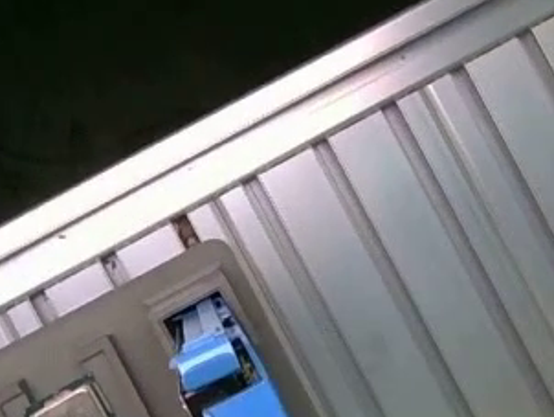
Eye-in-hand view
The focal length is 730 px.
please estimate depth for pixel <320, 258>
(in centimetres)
About 36.8 cm.
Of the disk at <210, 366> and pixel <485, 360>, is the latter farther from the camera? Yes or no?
Yes.
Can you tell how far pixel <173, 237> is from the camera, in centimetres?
I'd say 35.8 cm.
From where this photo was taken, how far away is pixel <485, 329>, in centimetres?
It's roughly 37.9 cm from the lens.
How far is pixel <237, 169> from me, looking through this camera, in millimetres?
About 362 mm from the camera.
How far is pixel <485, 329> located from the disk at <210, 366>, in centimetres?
About 21.8 cm, straight-line.
